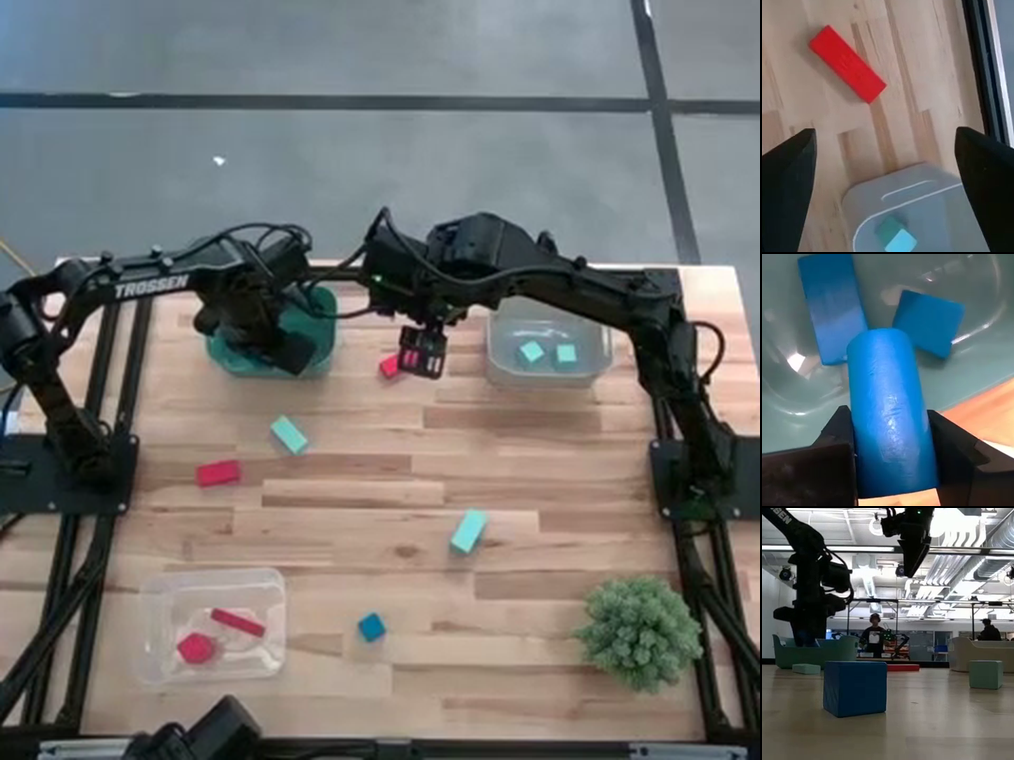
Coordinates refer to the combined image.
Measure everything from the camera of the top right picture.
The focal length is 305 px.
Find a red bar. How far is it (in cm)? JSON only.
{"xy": [847, 64], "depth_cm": 31.7}
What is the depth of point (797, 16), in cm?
31.3
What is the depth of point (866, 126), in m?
0.34
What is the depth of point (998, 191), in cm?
7.8
